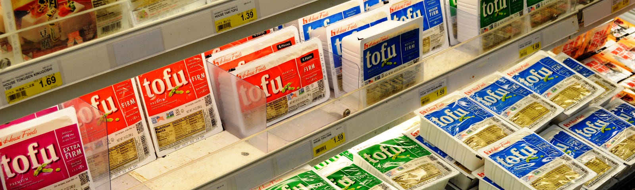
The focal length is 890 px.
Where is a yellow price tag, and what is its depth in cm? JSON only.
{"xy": [33, 87], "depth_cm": 91.9}
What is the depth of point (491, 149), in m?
1.32
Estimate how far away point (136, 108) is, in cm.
112.7
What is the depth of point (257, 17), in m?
1.06
